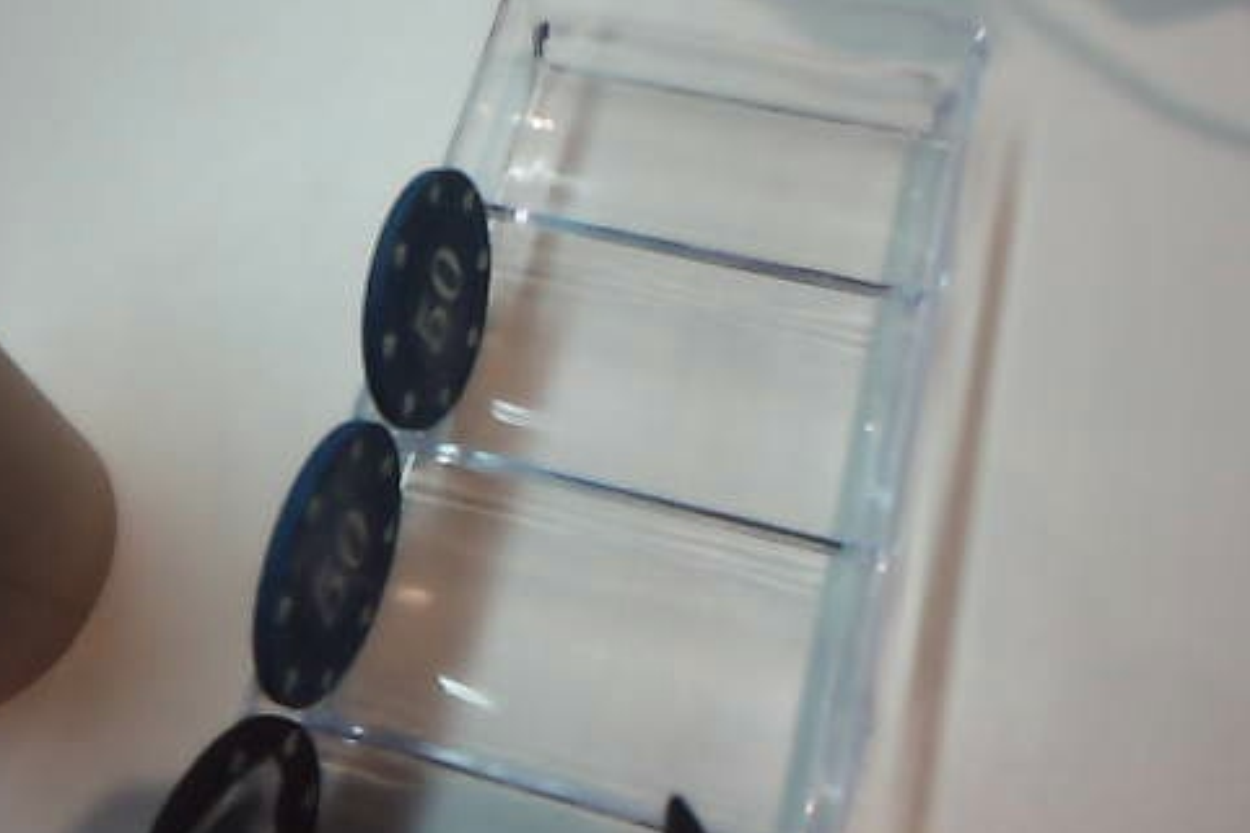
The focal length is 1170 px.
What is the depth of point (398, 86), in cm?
21.2
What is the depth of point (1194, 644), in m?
0.17
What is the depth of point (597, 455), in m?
0.18
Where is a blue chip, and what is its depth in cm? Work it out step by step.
Pixel: (431, 265)
Endpoints: (408, 425), (445, 168)
Size in pixels = √((445 - 408)² + (425 - 168)²) = 260 px
Physical size ≈ 3.7 cm
Distance from the camera = focal length · physical size / size in pixels = 1170 · 3.7 / 260 = 16.6 cm
